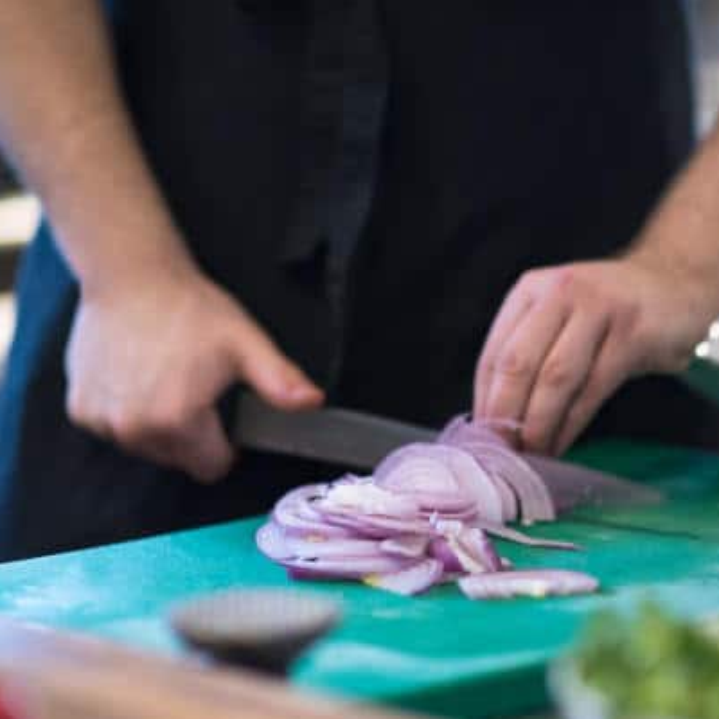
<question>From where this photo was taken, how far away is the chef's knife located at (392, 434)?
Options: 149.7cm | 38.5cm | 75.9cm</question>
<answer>149.7cm</answer>
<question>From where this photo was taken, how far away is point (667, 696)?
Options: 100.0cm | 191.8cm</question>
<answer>100.0cm</answer>
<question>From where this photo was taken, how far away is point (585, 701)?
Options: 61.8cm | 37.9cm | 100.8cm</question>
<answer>100.8cm</answer>
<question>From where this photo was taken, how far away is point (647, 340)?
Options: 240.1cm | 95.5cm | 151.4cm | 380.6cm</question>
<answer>151.4cm</answer>
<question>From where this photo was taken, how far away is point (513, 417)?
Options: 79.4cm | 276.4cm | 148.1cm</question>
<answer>148.1cm</answer>
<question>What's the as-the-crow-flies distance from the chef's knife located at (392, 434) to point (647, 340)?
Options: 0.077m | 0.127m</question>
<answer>0.127m</answer>
